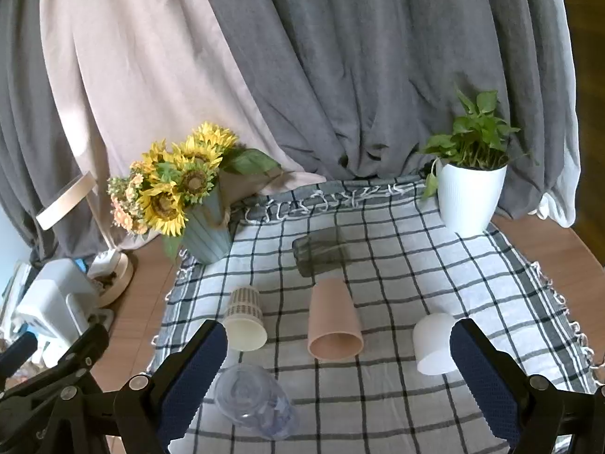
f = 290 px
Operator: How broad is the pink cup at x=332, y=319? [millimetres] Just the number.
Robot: 67
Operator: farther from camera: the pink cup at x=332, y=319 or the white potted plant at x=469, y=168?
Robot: white potted plant
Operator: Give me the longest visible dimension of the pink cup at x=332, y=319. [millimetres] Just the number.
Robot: 120
